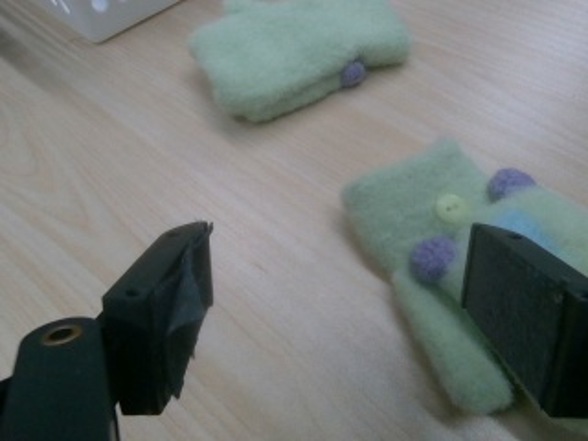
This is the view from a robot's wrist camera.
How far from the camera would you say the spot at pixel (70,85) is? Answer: 22.5 centimetres
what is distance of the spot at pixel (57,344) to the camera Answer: 6.1 centimetres
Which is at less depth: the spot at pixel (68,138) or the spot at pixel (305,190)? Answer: the spot at pixel (305,190)
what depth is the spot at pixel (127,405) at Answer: 7.0 centimetres
